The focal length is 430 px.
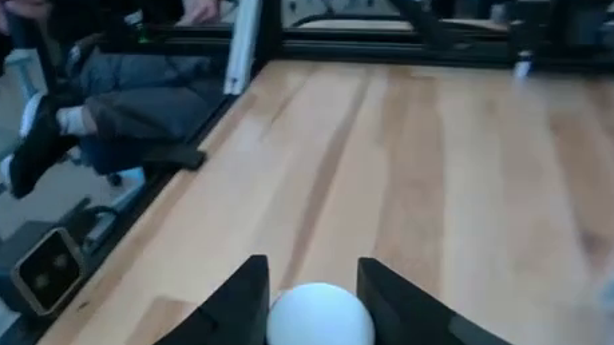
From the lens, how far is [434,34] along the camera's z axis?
0.53 metres

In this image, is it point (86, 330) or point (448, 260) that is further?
point (448, 260)

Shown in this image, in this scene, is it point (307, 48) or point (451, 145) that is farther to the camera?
point (307, 48)

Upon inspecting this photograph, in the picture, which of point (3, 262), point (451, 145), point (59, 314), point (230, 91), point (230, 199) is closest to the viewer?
point (3, 262)

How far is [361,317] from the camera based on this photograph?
0.285 feet

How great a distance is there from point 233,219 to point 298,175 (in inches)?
2.88

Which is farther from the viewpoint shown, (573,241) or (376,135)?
(376,135)

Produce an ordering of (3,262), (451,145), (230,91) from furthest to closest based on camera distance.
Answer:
(230,91) → (451,145) → (3,262)

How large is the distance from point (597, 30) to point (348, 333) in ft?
1.75

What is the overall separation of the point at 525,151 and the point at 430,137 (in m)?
0.08

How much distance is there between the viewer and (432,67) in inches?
21.22

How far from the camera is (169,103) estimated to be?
1.02 meters

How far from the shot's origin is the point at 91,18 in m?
0.62

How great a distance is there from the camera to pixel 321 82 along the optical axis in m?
0.52

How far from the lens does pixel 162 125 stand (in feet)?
3.39

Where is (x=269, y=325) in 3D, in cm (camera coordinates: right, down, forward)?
(-0.7, 3.0, 8.4)

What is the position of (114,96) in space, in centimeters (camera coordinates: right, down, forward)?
(-47.3, -18.5, 104.0)

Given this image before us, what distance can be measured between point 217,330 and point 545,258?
282 millimetres

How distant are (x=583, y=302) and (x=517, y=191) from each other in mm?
104

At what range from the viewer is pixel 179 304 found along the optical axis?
26.5 centimetres

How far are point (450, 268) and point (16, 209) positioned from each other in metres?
1.31

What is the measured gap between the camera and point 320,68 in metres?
0.55

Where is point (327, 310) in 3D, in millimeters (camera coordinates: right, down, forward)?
(4, 28, 87)
